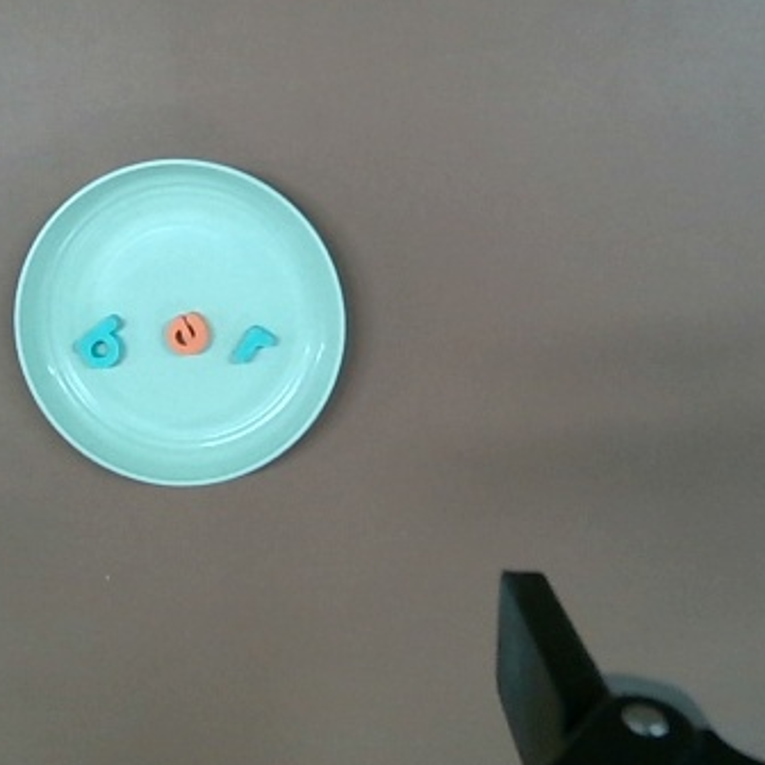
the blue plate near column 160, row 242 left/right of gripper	left
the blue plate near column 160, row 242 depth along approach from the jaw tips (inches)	15.3
